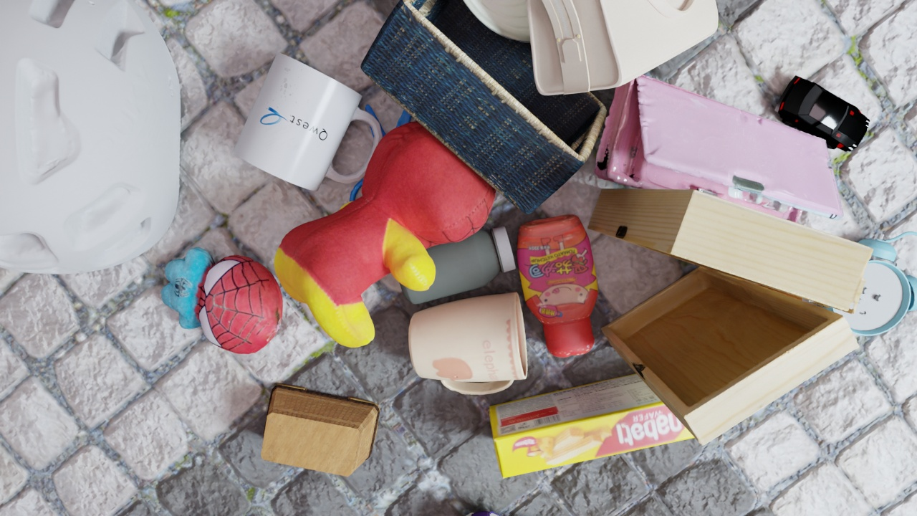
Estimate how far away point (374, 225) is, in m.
0.523
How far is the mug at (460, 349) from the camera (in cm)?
63.7
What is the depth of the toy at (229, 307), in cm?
63.5
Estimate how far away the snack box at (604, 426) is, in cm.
63.4
